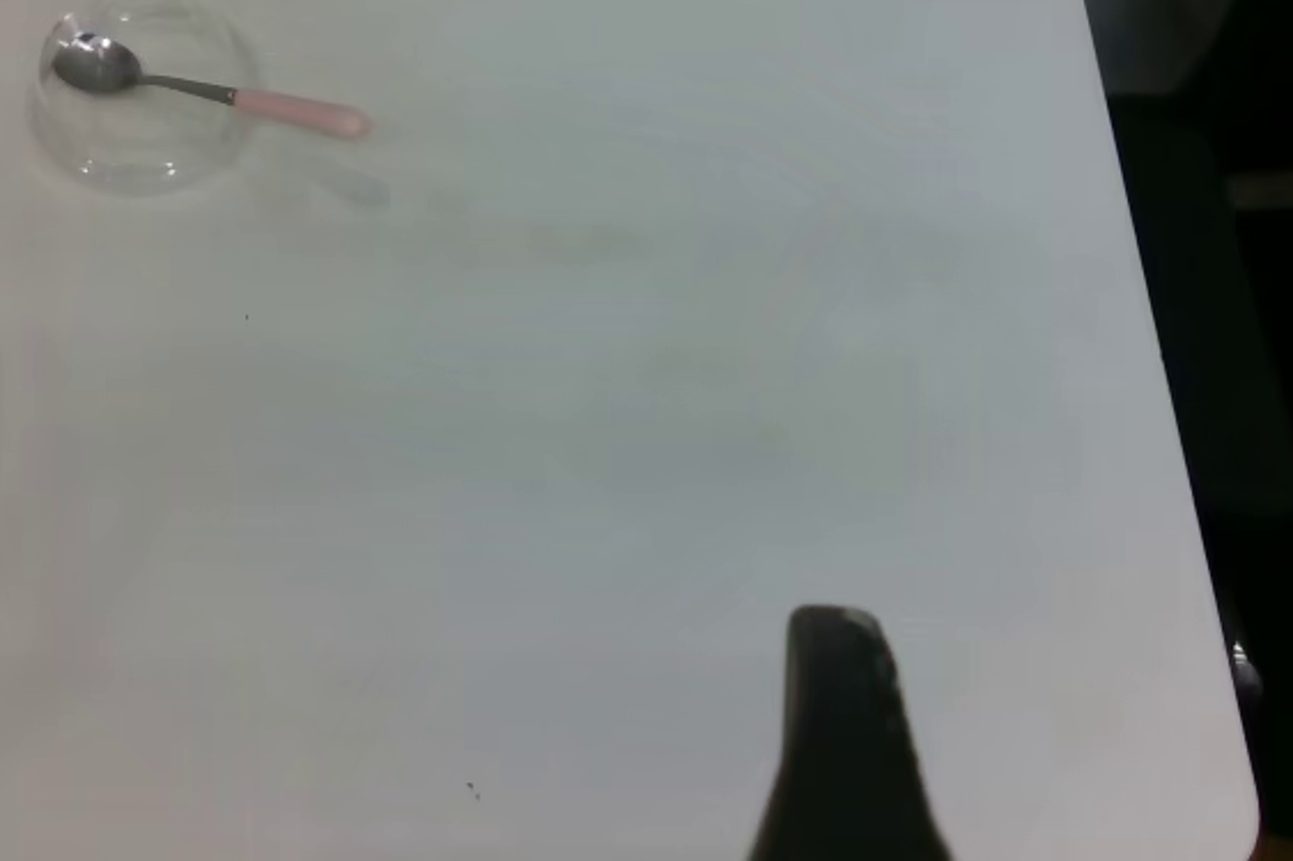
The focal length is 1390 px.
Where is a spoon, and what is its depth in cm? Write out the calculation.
Pixel: (93, 63)
Edge pixels: (55, 52), (349, 137)
Apparent size = sqrt((349 - 55)^2 + (137 - 52)^2) = 306 px
Physical size ≈ 12.2 cm
Distance from the camera = focal length * physical size / apparent size = 1390 * 12.2 / 306 = 55.4 cm
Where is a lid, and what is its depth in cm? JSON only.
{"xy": [143, 138], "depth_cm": 54.2}
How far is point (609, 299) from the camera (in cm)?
52.2
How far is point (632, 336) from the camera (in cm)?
51.5
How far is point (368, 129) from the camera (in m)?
0.552
